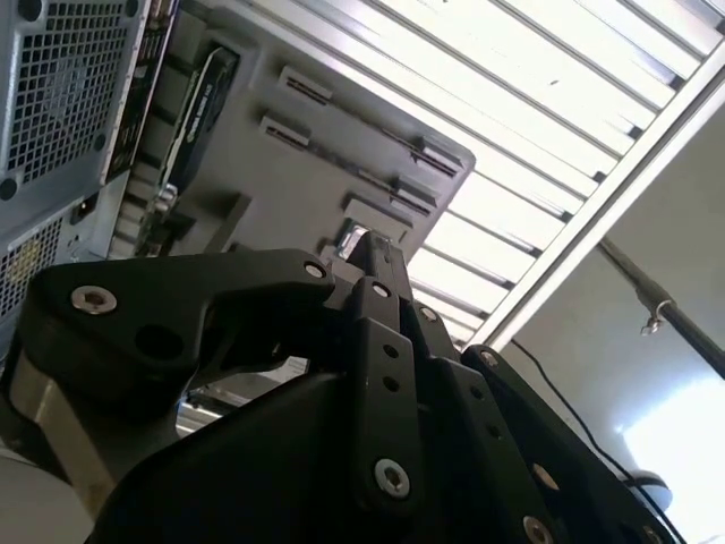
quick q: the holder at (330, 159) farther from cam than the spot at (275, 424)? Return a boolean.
True
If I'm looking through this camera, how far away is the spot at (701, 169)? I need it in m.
1.075 m.
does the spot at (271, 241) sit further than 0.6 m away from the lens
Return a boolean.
False
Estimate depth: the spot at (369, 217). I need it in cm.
36.1 cm.
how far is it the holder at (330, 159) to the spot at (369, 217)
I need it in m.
0.055 m.
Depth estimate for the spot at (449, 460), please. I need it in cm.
7.8 cm.
